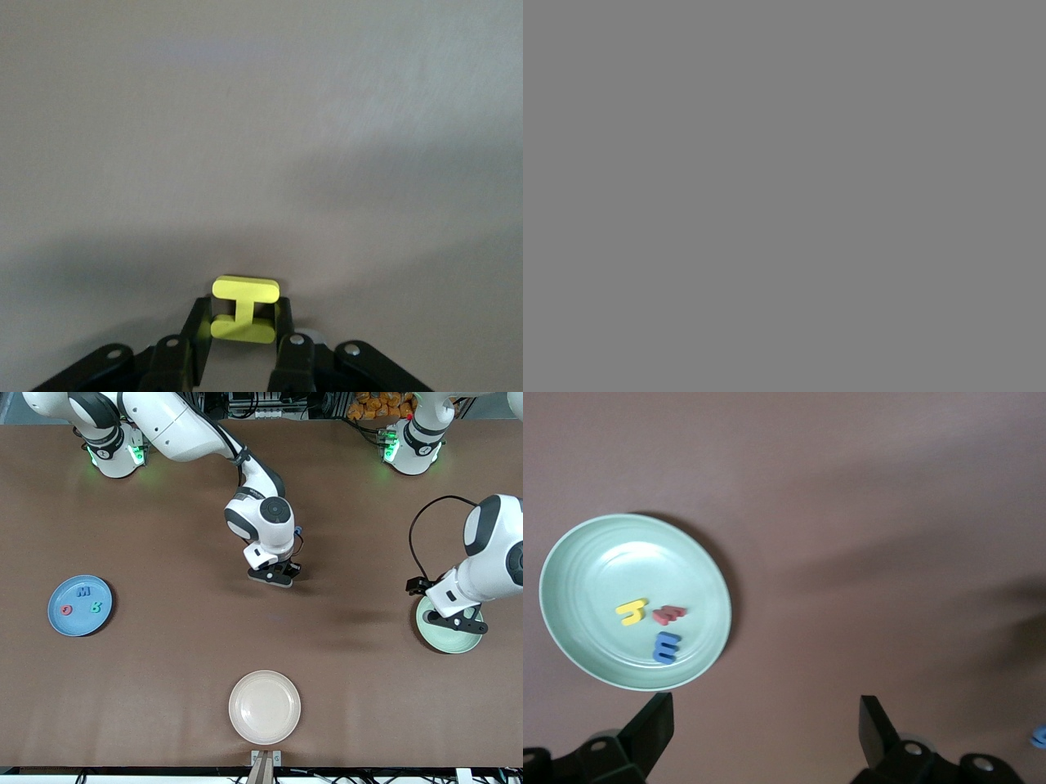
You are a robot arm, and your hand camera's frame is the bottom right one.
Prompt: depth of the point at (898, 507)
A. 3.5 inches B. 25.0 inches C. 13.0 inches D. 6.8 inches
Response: C

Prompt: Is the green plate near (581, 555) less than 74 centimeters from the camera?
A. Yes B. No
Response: A

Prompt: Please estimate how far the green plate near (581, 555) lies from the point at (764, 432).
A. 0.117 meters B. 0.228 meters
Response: B

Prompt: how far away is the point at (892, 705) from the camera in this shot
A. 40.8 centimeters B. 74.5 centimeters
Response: A

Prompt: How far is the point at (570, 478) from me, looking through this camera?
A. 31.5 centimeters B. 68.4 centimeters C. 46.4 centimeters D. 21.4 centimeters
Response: A

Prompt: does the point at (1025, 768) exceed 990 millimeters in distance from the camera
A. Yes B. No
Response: B

